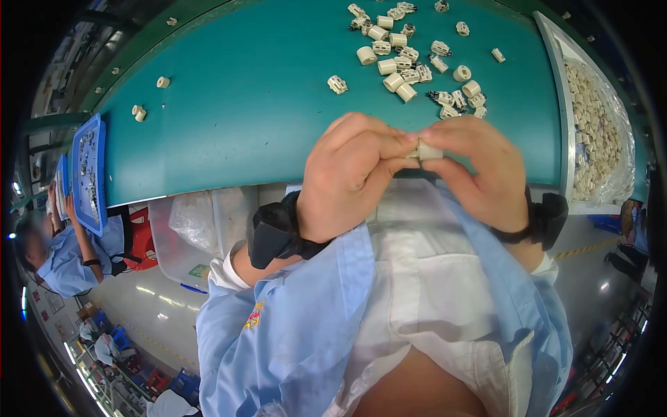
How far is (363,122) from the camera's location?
0.443 ft

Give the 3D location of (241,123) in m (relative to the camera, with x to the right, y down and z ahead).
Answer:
(-0.130, -0.127, 0.246)

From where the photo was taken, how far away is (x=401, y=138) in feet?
0.465

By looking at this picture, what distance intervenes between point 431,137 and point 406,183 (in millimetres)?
171

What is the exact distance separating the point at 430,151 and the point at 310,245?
0.137 meters

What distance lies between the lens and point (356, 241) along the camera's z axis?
0.179m

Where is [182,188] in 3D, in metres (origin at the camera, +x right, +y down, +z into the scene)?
(-0.257, -0.050, 0.283)

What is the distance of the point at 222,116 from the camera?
24.4cm

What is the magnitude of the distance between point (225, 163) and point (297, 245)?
17.7 cm

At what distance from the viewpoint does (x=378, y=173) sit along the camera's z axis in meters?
0.161

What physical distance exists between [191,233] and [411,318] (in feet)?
2.914

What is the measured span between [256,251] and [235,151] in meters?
0.157

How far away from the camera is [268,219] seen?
160mm

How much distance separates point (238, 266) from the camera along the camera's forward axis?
10.02 inches

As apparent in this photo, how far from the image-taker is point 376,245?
0.611ft

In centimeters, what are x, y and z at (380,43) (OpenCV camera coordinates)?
(5.2, -21.3, 19.1)

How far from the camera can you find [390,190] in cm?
29.6
